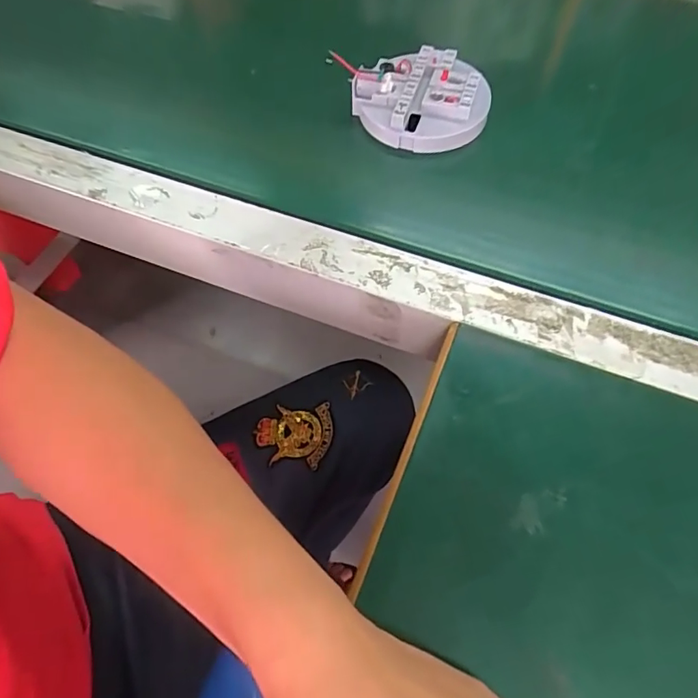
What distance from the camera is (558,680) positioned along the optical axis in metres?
0.223

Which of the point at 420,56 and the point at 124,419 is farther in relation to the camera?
the point at 420,56

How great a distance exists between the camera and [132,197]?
1.200 feet

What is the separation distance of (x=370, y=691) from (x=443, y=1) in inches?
29.03

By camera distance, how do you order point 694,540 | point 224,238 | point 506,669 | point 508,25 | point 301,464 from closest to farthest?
point 506,669 → point 694,540 → point 224,238 → point 301,464 → point 508,25

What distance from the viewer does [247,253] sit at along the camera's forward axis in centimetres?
33.8

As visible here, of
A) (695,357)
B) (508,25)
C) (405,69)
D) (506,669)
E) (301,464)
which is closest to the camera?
(506,669)

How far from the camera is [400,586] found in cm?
24.2

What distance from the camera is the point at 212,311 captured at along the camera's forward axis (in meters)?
1.248

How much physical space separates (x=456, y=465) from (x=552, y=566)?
6.5 centimetres

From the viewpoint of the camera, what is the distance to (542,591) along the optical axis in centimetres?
24.0

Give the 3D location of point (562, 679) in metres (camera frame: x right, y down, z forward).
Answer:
(0.095, 0.147, 0.224)

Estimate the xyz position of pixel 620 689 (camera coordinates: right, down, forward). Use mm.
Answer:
(119, 149, 221)

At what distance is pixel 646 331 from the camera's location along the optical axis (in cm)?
30.2

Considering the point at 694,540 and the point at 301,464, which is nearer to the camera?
the point at 694,540

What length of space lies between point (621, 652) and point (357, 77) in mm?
398

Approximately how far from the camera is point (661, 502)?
25.6 cm

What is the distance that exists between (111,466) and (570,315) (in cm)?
26.6

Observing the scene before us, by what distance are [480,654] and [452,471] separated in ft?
0.272

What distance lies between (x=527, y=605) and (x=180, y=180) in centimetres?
35.1

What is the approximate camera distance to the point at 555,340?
0.982 feet

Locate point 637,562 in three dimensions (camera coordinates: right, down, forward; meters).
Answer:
(0.140, 0.104, 0.245)

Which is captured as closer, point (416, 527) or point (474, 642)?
point (474, 642)
